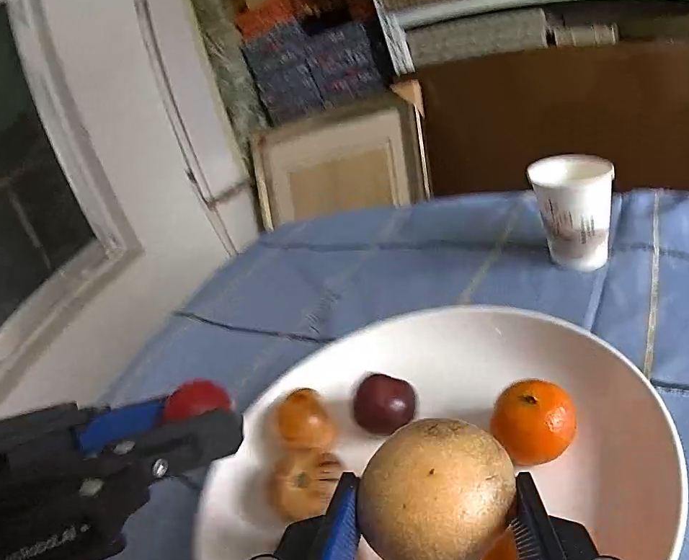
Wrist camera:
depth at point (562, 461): 195 mm
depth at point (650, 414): 169 mm
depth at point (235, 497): 239 mm
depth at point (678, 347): 231 mm
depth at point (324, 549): 78 mm
